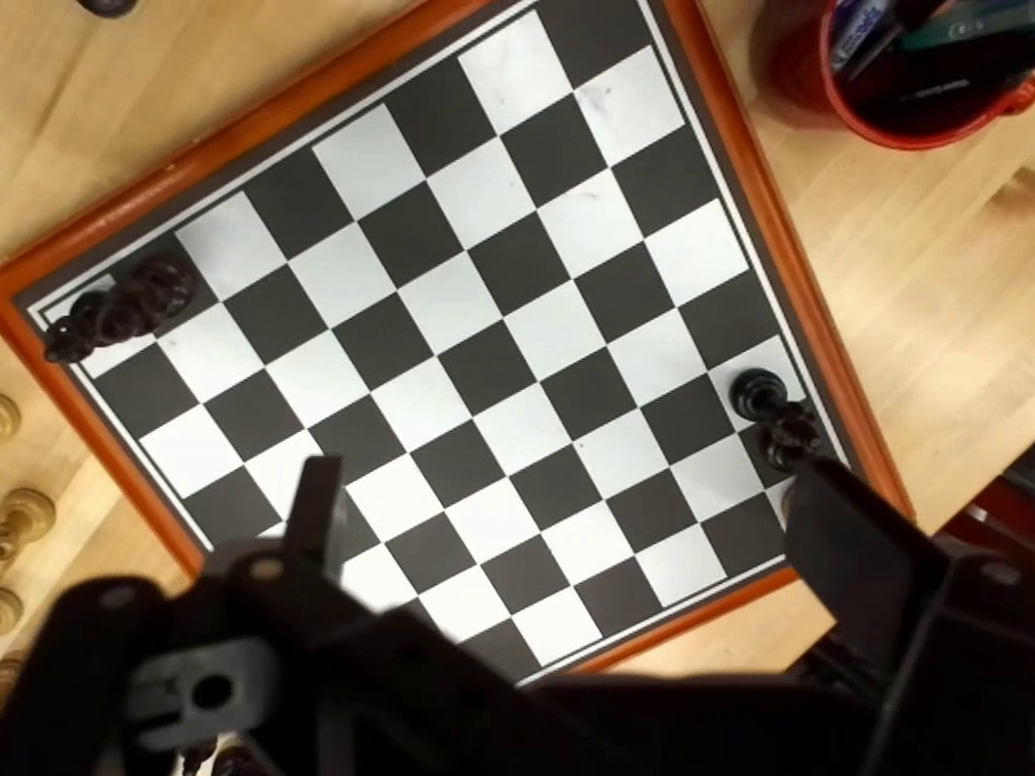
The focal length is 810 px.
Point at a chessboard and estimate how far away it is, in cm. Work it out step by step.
Position in the image: (431, 294)
Endpoints: (175, 553), (773, 190)
Size in pixels = √((773 - 175)² + (553 - 190)²) = 700 px
Physical size ≈ 37.0 cm
Depth = focal length × physical size / size in pixels = 810 × 37.0 / 700 = 42.8 cm
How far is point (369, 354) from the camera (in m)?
0.422
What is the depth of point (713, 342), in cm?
42.7
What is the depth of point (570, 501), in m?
0.452
